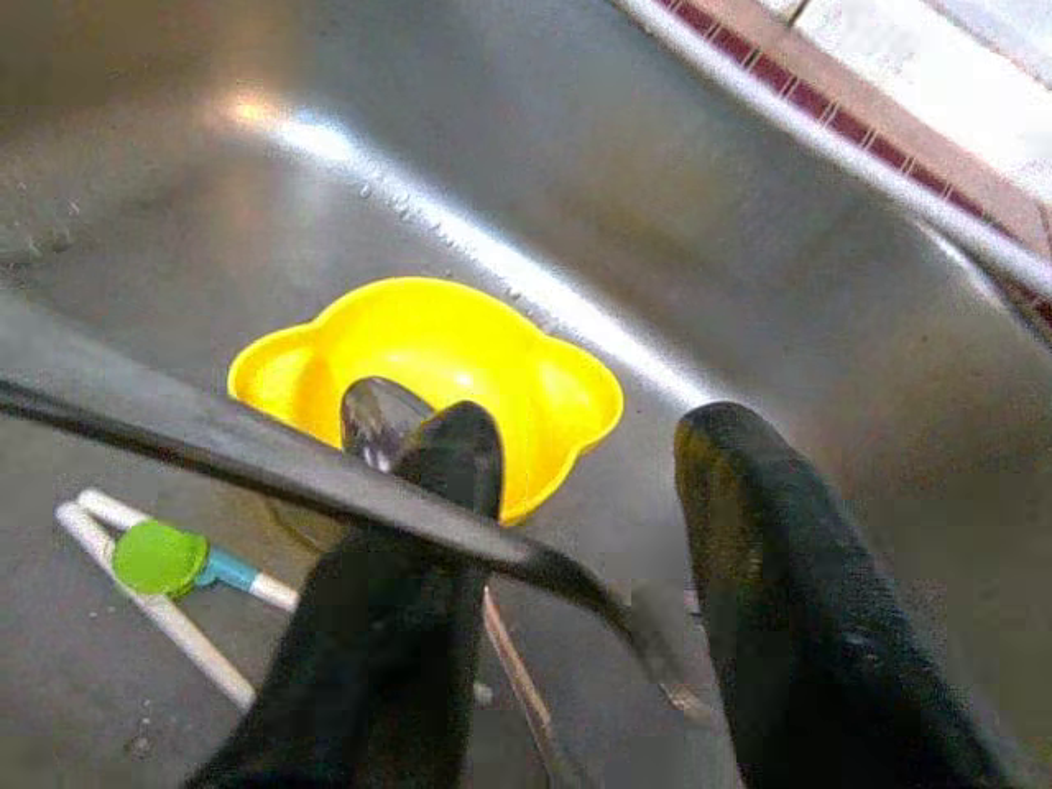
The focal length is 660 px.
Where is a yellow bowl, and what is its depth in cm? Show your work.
Pixel: (431, 383)
Opposite edges: (303, 322), (588, 450)
Span in the image = sqrt((588 - 303)**2 + (450 - 322)**2) = 312 px
True span ~ 11.1 cm
Depth = focal length * true span / span in the image = 660 * 11.1 / 312 = 23.5 cm
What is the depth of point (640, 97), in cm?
27.1
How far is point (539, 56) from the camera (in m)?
0.28
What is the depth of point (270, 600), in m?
0.21
